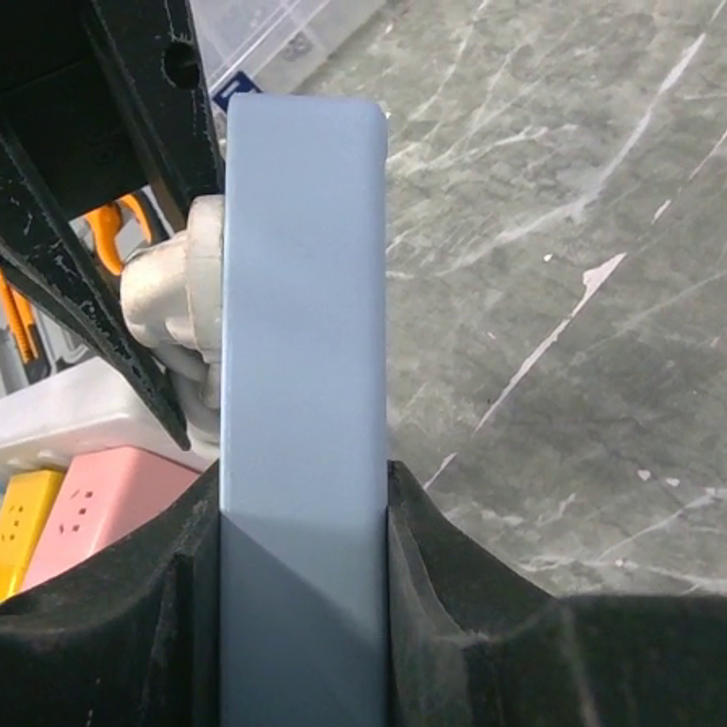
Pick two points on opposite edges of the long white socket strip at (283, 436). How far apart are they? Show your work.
Physical size ≈ 2.6 cm
Opposite edges: (221, 436), (385, 437)
Size in pixels = √((385 - 221)² + (437 - 436)²) = 164 px
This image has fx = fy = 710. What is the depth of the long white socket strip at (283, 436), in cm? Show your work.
Distance = focal length · physical size / size in pixels = 710 · 2.6 / 164 = 11.3 cm
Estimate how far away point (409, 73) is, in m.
0.417
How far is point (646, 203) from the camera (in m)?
0.310
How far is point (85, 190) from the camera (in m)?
0.192
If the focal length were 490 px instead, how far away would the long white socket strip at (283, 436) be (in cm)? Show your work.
Distance = focal length · physical size / size in pixels = 490 · 2.6 / 164 = 7.8 cm
